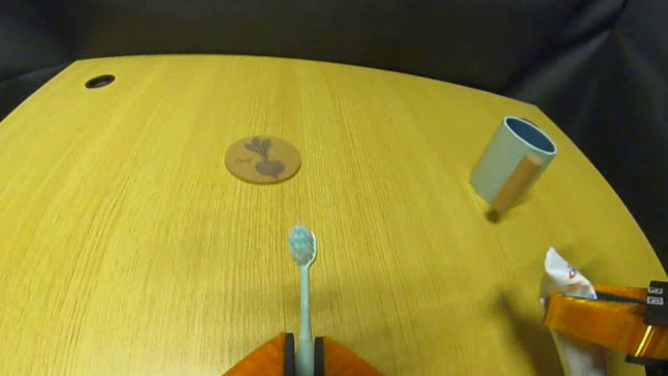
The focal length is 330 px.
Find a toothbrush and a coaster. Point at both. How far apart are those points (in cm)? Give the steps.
Toothbrush: pixel (303, 245), depth ≈ 16.9 cm
Coaster: pixel (261, 160), depth ≈ 34.6 cm
Gap across the image ≈ 9.3 cm
Depth gap = 34.6 − 16.9 = 17.7 cm
Total distance = √(gap across the image² + depth gap²) = √(9.3² + 17.7²) = 20.0 cm
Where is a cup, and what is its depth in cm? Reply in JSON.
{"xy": [518, 152], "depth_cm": 29.4}
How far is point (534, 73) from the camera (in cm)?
62.1
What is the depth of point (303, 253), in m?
0.168
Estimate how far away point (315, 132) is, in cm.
40.8
